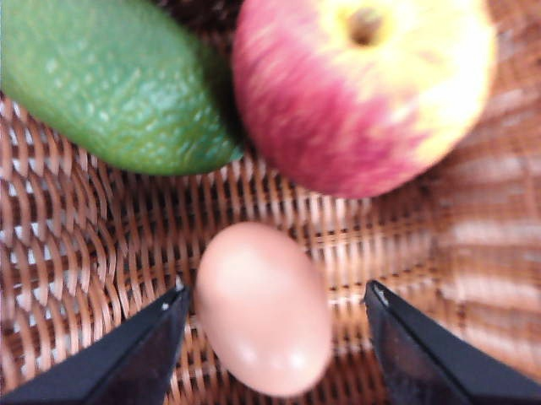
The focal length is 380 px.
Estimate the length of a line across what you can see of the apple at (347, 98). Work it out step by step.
Actual size ≈ 6.5 cm
Opposite edges: (236, 98), (486, 98)
Size in pixels = 486 − 236 = 250 px
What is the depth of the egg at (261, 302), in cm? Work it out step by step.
Actual size ≈ 5.8 cm
Opposite edges: (223, 230), (308, 389)
Size in pixels = √((308 − 223)² + (389 − 230)²) = 180 px
Depth = focal length × actual size ÷ size in pixels = 380 × 5.8 ÷ 180 = 12.2 cm
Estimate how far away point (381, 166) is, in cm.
9.7
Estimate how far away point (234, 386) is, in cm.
15.8
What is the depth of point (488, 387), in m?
0.071
